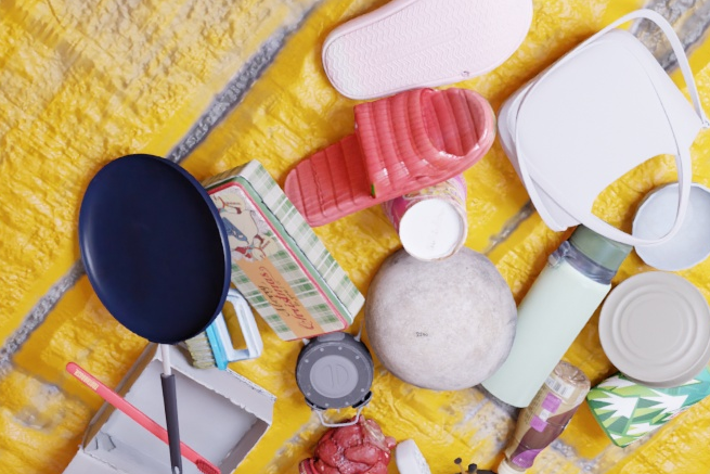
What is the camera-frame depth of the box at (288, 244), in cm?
105.7
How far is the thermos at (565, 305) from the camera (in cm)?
113.7
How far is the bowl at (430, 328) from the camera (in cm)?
109.9
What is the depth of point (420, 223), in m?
1.00
